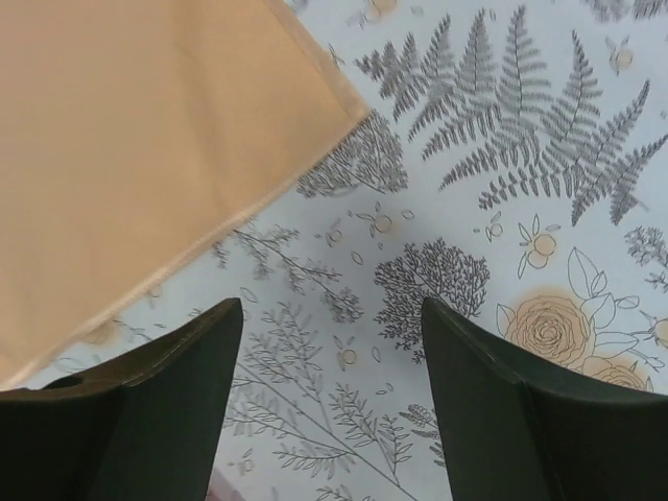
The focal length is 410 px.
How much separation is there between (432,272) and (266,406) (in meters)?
0.115

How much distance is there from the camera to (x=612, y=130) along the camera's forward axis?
0.201 metres

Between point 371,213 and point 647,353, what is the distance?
15.0cm

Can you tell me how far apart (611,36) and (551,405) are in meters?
0.220

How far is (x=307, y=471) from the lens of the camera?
219 mm

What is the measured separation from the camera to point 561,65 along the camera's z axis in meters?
0.205

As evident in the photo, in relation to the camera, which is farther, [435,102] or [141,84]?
[141,84]

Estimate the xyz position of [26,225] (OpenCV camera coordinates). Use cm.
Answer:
(-19.0, -1.8, 25.0)

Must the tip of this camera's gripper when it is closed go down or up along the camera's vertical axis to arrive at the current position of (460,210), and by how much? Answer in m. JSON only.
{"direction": "up", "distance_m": 0.042}

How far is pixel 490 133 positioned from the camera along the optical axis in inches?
8.26

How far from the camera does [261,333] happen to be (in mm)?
225

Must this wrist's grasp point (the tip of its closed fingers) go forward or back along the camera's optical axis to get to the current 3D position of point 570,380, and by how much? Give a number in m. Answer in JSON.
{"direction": "back", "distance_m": 0.073}

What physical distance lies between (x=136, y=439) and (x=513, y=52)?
23.2 centimetres

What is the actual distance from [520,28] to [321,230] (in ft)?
0.479

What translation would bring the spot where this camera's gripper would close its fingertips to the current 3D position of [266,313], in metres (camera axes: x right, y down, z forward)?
(-0.036, 0.013, 0.076)

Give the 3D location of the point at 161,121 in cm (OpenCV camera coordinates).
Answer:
(-10.1, -7.8, 23.8)

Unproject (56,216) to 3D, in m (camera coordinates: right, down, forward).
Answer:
(-0.169, -0.023, 0.247)

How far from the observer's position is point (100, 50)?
246mm

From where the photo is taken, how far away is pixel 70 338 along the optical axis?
0.797 feet

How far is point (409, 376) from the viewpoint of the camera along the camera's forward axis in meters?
0.212

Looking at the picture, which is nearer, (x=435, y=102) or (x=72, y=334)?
(x=435, y=102)

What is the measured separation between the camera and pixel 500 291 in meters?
0.206

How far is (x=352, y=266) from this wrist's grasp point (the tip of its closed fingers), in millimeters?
71

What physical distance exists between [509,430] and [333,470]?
16.6 centimetres

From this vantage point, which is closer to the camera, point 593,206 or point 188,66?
point 593,206
